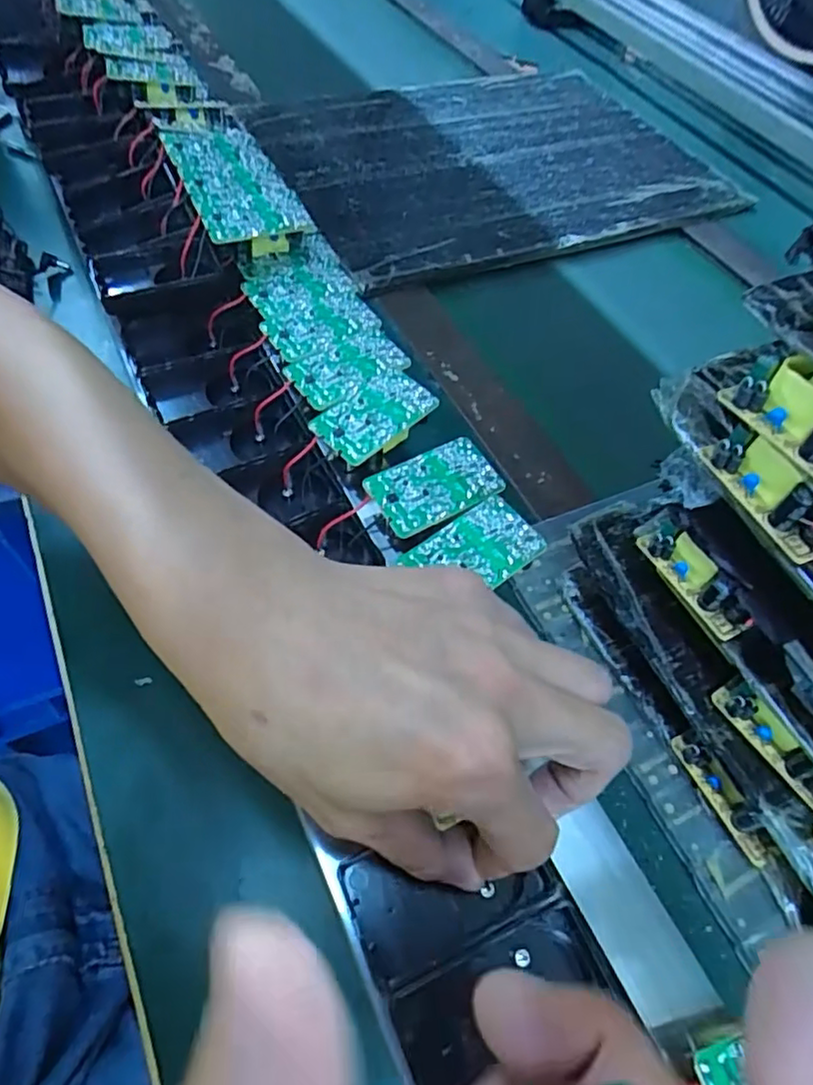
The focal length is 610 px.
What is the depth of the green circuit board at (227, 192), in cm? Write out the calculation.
Endpoints: (160, 127), (315, 230)
True span ≈ 12.1 cm
Span in the image = sqrt((315 - 160)^2 + (230 - 127)^2) = 186 px
Depth = focal length * true span / span in the image = 610 * 12.1 / 186 = 39.7 cm
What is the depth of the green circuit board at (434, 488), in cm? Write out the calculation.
Endpoints: (380, 512), (490, 463)
True span ≈ 5.9 cm
Span in the image = sqrt((490 - 380)^2 + (512 - 463)^2) = 120 px
Depth = focal length * true span / span in the image = 610 * 5.9 / 120 = 30.0 cm
